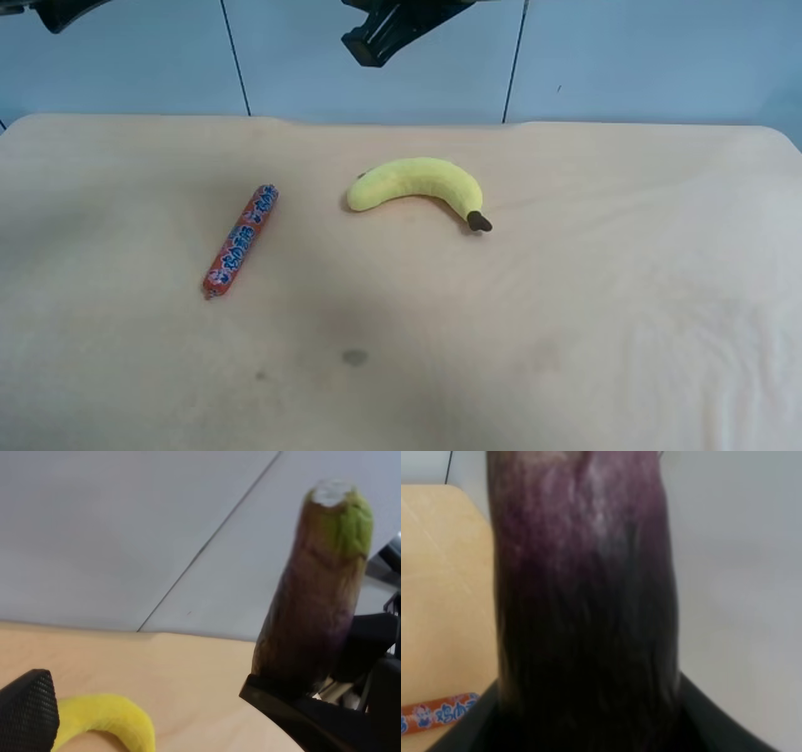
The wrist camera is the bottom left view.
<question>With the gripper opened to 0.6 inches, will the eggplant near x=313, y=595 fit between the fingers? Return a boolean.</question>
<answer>False</answer>
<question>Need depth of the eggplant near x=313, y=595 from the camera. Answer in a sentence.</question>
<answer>Seen from the camera, the eggplant near x=313, y=595 lies at a depth of 16.1 centimeters.</answer>
